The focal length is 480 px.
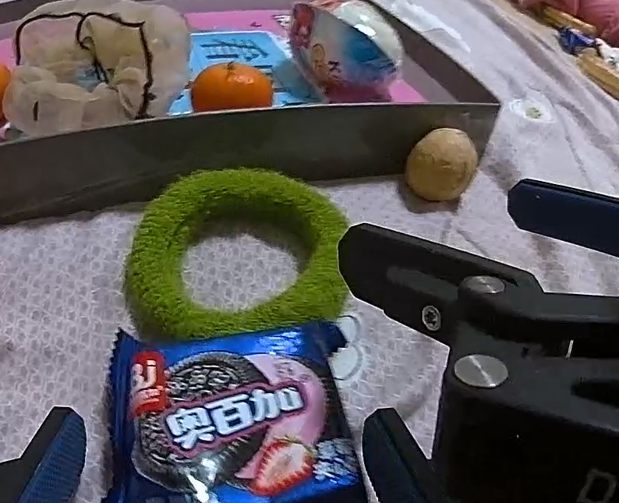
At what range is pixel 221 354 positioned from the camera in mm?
124

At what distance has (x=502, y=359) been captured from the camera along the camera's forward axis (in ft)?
0.20

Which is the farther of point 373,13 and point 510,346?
point 373,13

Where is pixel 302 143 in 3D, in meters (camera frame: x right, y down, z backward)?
(-0.002, -0.044, -0.192)

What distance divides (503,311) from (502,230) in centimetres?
15.0

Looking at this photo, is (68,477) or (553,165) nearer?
(68,477)

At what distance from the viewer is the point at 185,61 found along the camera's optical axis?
181 mm

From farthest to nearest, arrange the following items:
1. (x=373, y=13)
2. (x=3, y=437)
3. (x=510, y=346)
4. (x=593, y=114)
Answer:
1. (x=593, y=114)
2. (x=373, y=13)
3. (x=3, y=437)
4. (x=510, y=346)

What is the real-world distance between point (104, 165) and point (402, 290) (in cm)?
12.3

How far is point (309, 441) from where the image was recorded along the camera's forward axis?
0.353ft

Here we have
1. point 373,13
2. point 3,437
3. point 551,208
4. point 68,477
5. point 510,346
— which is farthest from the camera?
point 373,13

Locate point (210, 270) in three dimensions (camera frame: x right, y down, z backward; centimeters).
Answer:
(-3.5, 0.7, -16.6)

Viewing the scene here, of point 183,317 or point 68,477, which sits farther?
point 183,317

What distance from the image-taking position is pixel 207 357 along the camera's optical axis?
4.85 inches

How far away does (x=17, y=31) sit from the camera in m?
0.19

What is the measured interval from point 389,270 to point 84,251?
4.44 inches

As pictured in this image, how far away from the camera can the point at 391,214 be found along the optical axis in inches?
7.96

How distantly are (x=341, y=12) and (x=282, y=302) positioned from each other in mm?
161

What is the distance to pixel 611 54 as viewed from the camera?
434 millimetres

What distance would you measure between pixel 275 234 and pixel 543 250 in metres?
0.12

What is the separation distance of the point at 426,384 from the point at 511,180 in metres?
0.13

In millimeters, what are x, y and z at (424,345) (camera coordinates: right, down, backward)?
(41, 32, -164)

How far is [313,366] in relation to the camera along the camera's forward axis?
0.12 metres
